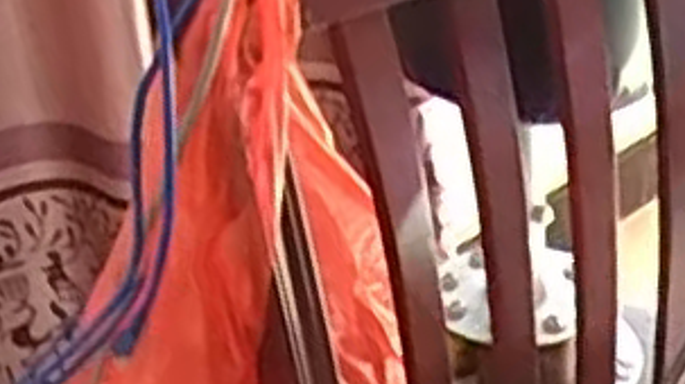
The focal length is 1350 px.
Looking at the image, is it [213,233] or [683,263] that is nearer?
[213,233]

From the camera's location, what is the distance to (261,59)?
0.627 meters

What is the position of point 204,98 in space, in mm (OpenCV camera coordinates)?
(-63, -43, 620)

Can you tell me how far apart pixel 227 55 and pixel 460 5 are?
0.494ft

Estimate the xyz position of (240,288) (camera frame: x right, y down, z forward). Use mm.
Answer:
(-49, 46, 650)

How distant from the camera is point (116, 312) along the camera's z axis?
684 millimetres

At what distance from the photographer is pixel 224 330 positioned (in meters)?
0.677

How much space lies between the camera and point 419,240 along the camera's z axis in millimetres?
762

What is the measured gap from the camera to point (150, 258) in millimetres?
665

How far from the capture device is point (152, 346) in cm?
68.7

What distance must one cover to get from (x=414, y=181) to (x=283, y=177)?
122mm

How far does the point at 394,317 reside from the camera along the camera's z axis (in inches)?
30.34

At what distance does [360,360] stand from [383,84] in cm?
16.7

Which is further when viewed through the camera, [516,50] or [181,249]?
[516,50]

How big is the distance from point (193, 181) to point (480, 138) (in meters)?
0.190

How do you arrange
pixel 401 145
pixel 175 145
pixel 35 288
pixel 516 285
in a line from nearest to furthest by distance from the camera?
1. pixel 175 145
2. pixel 401 145
3. pixel 516 285
4. pixel 35 288

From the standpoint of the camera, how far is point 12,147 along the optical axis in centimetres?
129.3

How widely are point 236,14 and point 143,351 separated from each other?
0.186 m

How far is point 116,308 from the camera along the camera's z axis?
683 millimetres

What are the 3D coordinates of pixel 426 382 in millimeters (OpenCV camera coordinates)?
(49, 112, 787)

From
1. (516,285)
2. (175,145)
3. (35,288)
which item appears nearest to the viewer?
(175,145)

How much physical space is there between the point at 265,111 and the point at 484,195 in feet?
0.619
